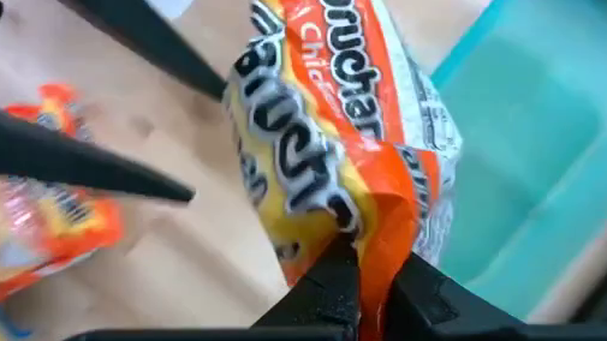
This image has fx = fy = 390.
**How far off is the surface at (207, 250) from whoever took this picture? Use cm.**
About 29.6 cm from the camera.

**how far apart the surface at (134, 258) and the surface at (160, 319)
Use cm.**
Close to 5.0 cm.

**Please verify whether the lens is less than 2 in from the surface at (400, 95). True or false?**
false

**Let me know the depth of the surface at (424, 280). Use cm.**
It's roughly 7.1 cm from the lens.

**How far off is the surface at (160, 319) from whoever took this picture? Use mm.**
297 mm.

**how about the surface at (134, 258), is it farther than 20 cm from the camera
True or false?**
true

